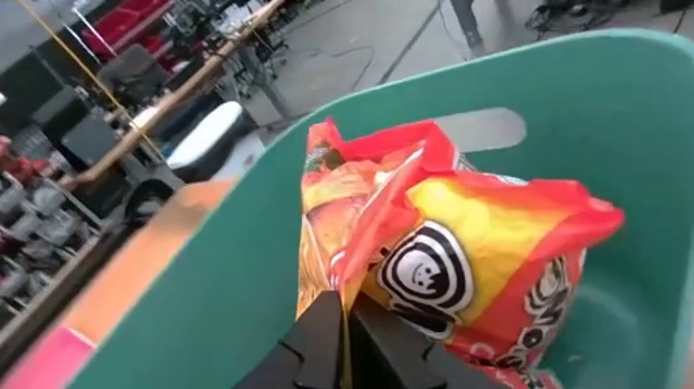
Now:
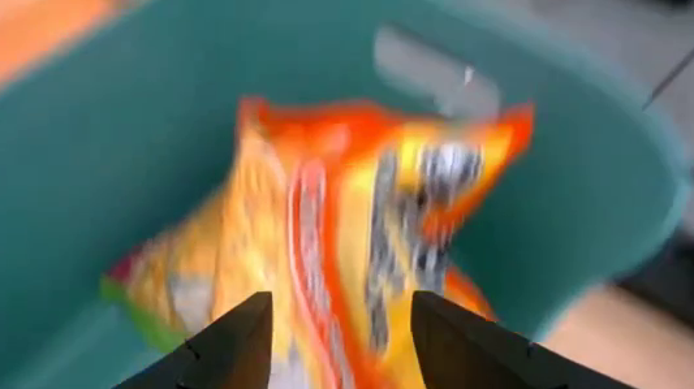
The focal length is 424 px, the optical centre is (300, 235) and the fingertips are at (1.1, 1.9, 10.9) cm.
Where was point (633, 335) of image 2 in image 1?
out of view
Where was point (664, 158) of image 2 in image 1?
[668, 43]
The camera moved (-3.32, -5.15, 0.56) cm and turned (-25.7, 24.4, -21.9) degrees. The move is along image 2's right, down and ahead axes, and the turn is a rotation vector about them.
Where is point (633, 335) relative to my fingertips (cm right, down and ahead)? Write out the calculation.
Match in image 1: out of view, so can't triangulate
Estimated depth ≈ 22.2 cm
Right of the camera ≈ 17.7 cm
Down from the camera ≈ 5.3 cm
From the fingertips = (right, down, depth) − fingertips = (17.7, 5.3, 22.2) − (1.1, 1.9, 10.9) = (16.6, 3.4, 11.3) cm
Would the fingertips close on that exact spot? no
